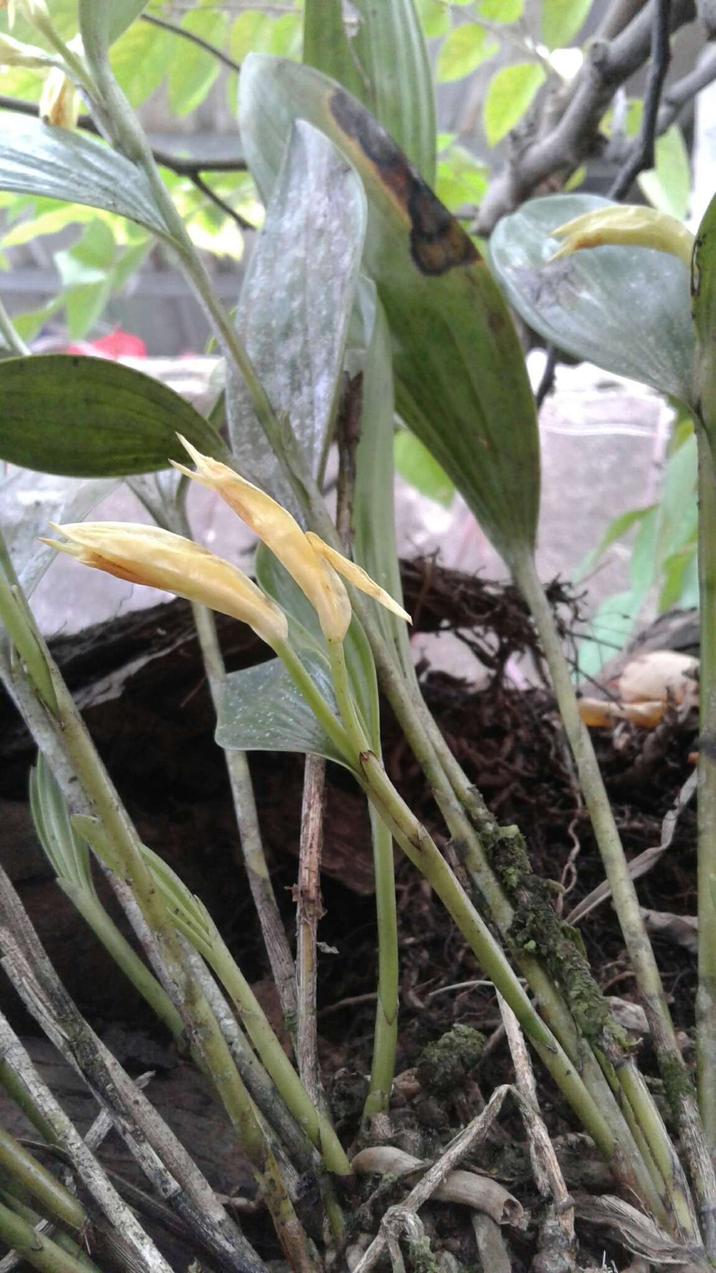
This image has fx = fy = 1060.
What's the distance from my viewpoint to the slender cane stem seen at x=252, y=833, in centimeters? 29.8 cm
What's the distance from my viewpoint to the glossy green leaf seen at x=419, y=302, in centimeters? 32.3 cm
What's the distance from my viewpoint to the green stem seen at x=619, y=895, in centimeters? 28.2 cm
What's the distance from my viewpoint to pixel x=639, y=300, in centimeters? 32.8 cm
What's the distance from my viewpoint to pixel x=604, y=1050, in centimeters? 24.3 cm
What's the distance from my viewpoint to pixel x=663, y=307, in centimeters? 32.3 cm
